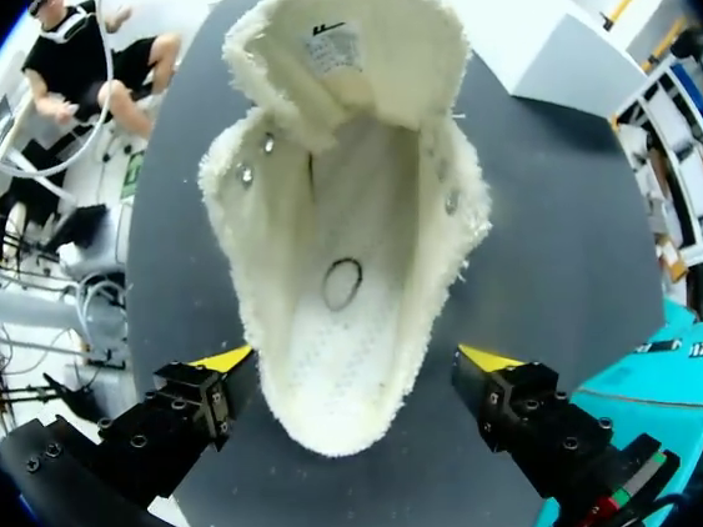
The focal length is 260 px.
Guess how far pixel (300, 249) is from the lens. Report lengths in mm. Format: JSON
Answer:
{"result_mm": 149}
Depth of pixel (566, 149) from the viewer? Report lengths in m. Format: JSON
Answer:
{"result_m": 0.210}
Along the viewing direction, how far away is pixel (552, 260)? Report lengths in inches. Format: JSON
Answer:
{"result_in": 7.1}
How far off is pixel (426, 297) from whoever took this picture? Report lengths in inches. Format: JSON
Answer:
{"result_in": 3.8}
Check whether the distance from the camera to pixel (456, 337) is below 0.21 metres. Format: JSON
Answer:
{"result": true}
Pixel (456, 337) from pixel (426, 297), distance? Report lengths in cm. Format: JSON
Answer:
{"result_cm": 8.9}
